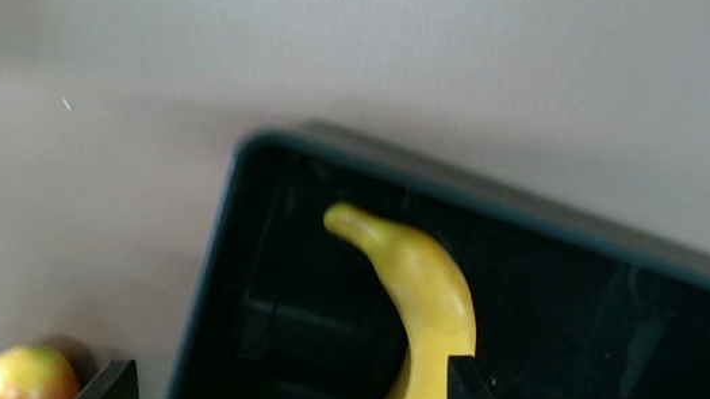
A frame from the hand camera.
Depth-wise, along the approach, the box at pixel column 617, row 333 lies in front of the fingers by 12.2 centimeters.
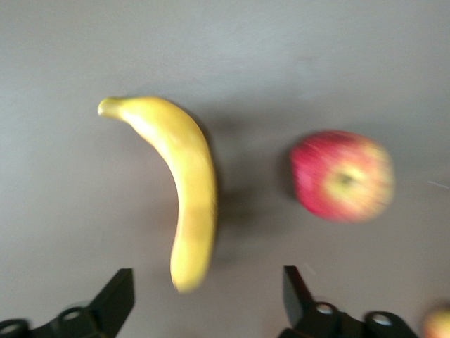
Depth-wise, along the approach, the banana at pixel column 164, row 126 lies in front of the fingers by 5.9 centimeters.
